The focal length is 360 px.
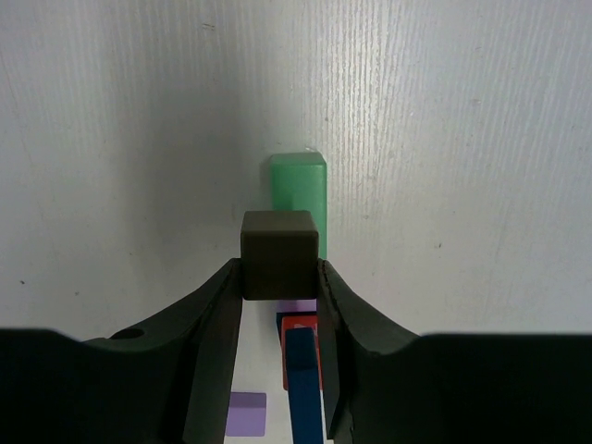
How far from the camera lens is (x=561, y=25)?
19.1 centimetres

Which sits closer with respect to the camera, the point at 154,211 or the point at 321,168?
the point at 321,168

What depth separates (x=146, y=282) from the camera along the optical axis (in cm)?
23.9

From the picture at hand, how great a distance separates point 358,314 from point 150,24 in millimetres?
182

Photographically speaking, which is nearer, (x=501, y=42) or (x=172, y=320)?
(x=172, y=320)

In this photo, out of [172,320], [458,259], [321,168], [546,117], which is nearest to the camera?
[172,320]

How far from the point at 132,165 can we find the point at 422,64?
17.3 cm

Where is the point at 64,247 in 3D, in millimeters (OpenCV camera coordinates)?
(-148, 13, 228)

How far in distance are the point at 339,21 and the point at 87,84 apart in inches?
5.47

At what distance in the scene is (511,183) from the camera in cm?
22.2

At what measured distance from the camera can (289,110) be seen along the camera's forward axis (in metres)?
0.202

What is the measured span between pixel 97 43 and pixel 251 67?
0.081 m

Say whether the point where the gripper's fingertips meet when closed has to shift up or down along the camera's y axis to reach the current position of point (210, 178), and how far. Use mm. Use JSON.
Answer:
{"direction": "up", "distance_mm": 45}

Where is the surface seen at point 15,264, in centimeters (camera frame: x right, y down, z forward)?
(-18.2, 2.4, 23.2)

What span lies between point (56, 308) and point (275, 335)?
15.0cm

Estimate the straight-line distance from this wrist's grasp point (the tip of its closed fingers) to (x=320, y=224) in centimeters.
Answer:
5.4

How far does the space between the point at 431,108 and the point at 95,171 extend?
19.8 cm

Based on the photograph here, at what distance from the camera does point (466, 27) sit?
0.622ft

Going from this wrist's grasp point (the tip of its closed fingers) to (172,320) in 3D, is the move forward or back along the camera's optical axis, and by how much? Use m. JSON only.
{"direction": "back", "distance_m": 0.066}

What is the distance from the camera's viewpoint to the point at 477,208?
0.227 m

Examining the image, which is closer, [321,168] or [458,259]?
[321,168]

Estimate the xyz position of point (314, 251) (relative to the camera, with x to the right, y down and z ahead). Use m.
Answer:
(0.007, 0.009, 0.139)

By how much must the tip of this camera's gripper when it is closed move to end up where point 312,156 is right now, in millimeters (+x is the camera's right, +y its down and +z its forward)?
(15, -56, 51)

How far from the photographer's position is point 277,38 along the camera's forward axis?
0.189 m

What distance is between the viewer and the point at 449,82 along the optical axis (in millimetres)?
200

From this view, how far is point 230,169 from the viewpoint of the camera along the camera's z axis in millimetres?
214

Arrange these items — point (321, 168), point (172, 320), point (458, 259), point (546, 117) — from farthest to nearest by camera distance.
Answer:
1. point (458, 259)
2. point (546, 117)
3. point (321, 168)
4. point (172, 320)
